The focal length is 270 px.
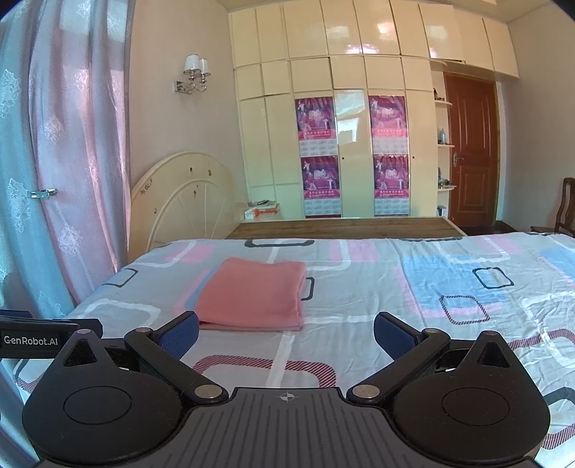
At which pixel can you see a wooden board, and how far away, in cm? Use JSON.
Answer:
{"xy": [341, 227], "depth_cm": 228.1}

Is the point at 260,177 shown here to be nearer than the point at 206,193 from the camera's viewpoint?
No

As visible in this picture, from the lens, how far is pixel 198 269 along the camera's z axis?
83.5 centimetres

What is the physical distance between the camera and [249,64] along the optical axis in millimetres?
2424

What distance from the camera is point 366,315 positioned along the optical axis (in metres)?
0.549

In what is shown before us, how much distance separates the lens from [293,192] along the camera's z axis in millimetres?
2945

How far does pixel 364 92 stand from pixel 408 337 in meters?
2.967

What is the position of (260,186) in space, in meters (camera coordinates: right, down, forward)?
(-0.304, -0.707, 2.975)

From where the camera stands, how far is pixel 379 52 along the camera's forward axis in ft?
7.206

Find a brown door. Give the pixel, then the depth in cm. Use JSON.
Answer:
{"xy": [471, 158], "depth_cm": 288.2}

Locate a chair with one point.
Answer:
(564, 209)

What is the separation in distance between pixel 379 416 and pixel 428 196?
10.451ft

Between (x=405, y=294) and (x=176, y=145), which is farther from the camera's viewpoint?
(x=176, y=145)

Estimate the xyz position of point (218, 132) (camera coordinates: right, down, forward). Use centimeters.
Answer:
(-63.0, -105.9, 222.4)

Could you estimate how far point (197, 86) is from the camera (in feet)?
5.379

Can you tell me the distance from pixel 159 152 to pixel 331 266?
1263 mm

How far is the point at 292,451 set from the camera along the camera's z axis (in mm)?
39

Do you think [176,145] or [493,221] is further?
[493,221]

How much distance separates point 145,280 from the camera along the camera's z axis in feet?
2.498

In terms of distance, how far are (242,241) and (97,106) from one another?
80.3cm
